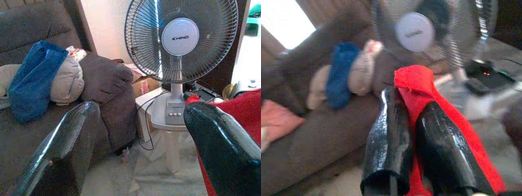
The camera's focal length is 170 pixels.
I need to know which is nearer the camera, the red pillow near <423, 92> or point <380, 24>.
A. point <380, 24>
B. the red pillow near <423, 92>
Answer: B
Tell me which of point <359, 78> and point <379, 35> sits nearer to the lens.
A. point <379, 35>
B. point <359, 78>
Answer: A
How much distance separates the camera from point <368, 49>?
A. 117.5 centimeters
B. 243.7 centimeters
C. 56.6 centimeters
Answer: A
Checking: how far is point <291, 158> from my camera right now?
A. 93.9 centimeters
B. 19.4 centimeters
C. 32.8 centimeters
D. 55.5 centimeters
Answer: A
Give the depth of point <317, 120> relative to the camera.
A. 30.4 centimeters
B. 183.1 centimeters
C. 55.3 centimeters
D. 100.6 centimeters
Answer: D
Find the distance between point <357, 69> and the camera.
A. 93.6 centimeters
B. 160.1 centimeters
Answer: A
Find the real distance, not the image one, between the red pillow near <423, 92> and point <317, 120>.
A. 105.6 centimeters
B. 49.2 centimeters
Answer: A
